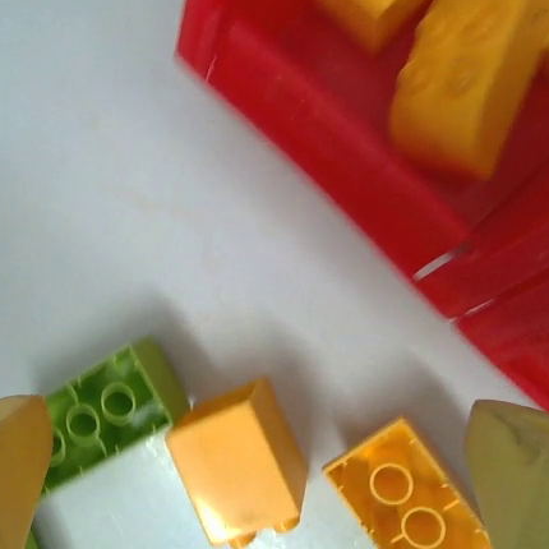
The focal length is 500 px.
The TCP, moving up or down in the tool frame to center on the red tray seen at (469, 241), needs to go 0.5 inches up.
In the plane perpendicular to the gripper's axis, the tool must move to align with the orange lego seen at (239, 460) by 0.2 inches to the left and 2.3 inches down.
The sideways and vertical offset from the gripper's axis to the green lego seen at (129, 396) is 1.8 inches to the left and 2.2 inches down.
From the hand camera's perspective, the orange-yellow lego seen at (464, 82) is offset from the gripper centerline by 1.9 inches up.
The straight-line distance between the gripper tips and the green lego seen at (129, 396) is 3.8 inches.
